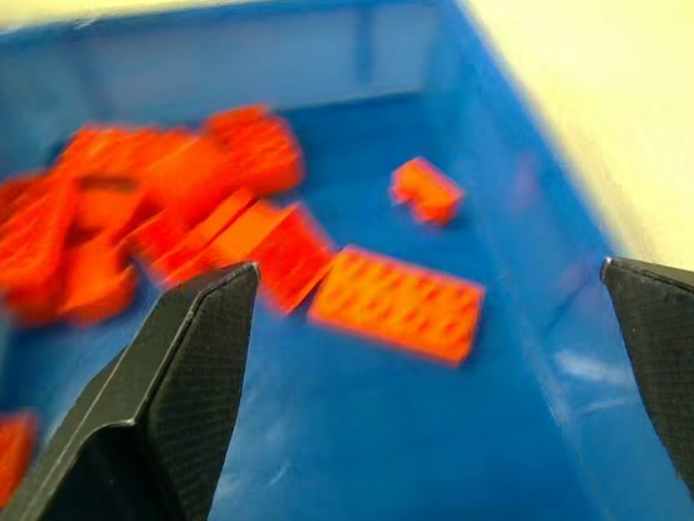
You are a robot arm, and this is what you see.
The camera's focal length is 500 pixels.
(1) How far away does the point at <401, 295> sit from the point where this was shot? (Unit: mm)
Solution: 196
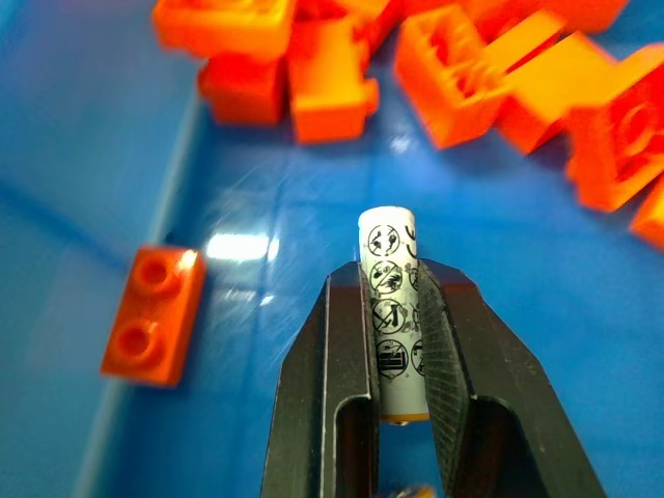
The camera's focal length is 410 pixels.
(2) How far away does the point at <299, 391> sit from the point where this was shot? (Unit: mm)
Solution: 62
